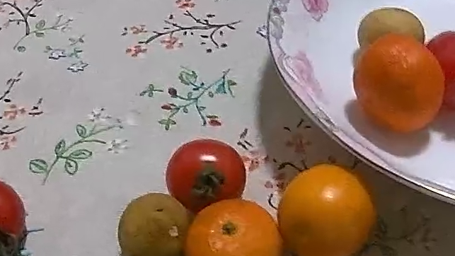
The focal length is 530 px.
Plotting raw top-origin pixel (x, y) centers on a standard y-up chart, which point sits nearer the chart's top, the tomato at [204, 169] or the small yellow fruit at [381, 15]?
the tomato
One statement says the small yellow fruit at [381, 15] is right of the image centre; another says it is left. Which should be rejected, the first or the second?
the second
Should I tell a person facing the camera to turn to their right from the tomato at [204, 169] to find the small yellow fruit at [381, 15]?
no
